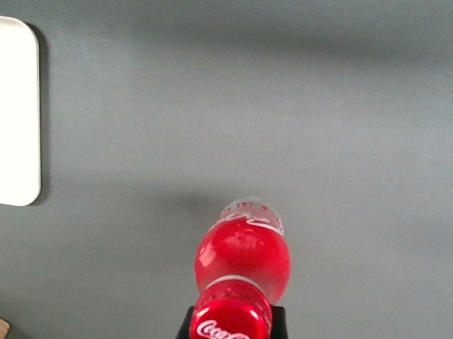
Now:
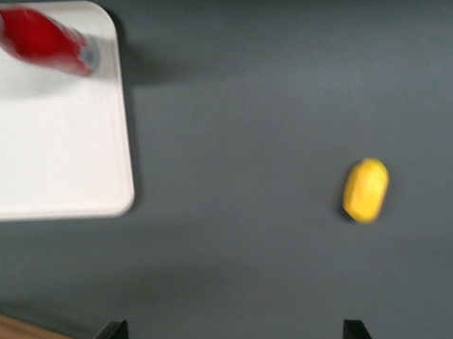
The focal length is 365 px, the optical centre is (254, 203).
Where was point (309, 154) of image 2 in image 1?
[198, 185]
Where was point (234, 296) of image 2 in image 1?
[118, 295]
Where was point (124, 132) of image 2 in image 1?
[38, 135]
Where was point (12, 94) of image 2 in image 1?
out of view
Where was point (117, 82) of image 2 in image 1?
[37, 91]
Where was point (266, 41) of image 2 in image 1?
[172, 79]
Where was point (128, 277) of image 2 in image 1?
[29, 260]
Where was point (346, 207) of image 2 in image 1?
hidden
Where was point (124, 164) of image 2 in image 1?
[35, 162]
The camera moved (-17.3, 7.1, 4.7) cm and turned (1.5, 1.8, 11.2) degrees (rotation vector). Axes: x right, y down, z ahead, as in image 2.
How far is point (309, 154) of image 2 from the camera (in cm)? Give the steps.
Same point in image 1: (198, 185)
Lens distortion: small
Without the rotation = (198, 185) rotated by (-1.5, -1.8, -11.2) degrees = (185, 207)
Shift in x = 185 - 309 = -124 px
Pixels from centre = 185 - 254 = -69 px
Depth = (focal length · move right - pixels from centre · move ahead) / shift = (365 · (-17.3) - (-69) · 4.7) / (-124) = (-6314.5 - (-324.3)) / (-124) = -5990.2 / (-124) = 48.3 cm
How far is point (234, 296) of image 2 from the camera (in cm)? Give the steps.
Same point in image 1: (118, 295)
Lens distortion: small
Without the rotation = (118, 295) rotated by (-1.5, -1.8, -11.2) degrees = (126, 333)
Shift in x = 126 - 234 = -108 px
Pixels from centre = 126 - 254 = -128 px
Depth = (focal length · move right - pixels from centre · move ahead) / shift = (365 · (-17.3) - (-128) · 4.7) / (-108) = (-6314.5 - (-601.6)) / (-108) = -5712.9 / (-108) = 52.9 cm
